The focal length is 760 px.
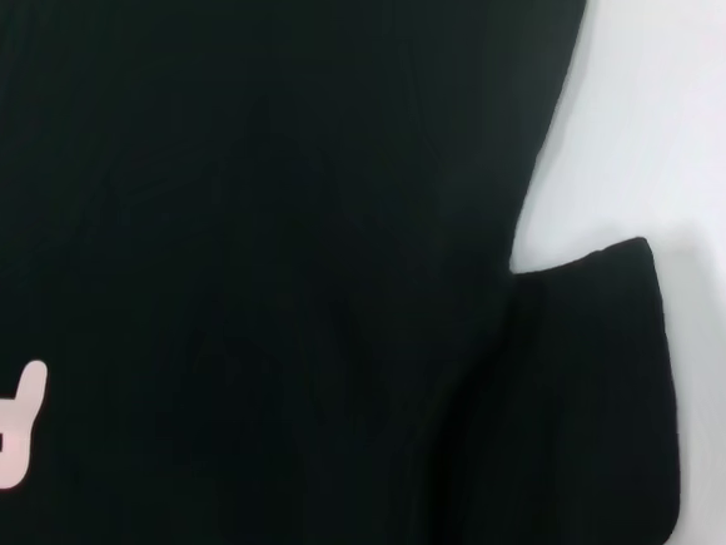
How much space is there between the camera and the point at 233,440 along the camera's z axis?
24.8 centimetres

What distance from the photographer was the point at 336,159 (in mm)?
278

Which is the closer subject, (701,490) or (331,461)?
(701,490)

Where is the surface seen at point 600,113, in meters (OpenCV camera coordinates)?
(0.077, -0.052, 0.246)

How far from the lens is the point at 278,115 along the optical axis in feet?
0.97

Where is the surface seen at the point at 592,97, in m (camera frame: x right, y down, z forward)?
(0.075, -0.058, 0.249)

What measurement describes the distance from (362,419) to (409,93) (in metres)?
0.12

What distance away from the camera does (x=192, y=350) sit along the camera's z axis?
0.878 feet

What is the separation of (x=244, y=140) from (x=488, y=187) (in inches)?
4.00

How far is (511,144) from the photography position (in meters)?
0.25

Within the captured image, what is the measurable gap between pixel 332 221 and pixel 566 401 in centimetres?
10.2

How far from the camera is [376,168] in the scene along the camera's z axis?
0.885 ft

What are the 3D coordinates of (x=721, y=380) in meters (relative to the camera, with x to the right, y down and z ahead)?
(0.097, 0.029, 0.204)

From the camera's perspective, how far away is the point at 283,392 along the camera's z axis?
0.25 metres

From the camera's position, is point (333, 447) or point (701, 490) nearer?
point (701, 490)

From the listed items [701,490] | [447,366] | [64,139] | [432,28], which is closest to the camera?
[701,490]

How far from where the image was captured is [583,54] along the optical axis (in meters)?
0.26

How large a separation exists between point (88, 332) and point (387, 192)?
0.408 feet

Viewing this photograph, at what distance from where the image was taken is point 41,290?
0.30 m

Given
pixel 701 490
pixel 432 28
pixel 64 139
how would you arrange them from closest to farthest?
pixel 701 490
pixel 432 28
pixel 64 139

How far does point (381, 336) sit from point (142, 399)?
89 millimetres

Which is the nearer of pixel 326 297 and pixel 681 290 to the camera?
pixel 681 290

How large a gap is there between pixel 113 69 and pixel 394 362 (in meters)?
0.20
